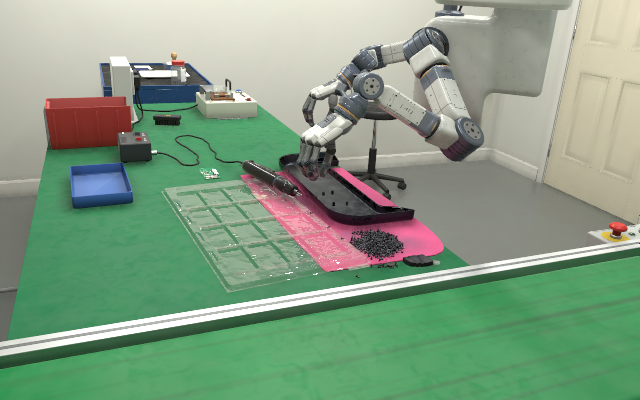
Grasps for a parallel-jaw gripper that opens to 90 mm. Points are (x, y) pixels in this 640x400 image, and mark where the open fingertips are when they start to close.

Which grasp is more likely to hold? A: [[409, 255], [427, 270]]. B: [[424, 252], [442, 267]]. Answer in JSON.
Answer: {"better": "A", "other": "misses"}

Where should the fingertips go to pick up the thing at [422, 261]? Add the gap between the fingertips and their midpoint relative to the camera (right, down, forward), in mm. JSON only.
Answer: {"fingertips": [[404, 269], [426, 253]], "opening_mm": 89, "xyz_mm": [186, 120, 1069]}

